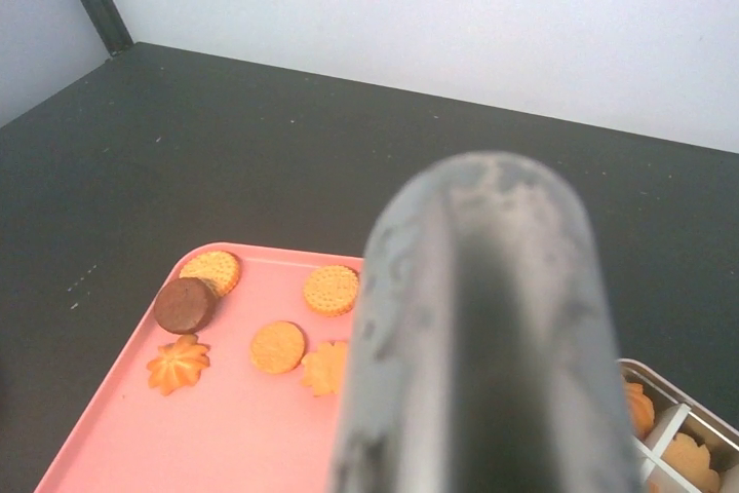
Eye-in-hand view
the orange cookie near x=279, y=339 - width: 1.6 inches
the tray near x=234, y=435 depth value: 11.7 inches
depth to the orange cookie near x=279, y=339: 13.3 inches
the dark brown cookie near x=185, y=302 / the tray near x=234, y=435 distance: 4.3 inches
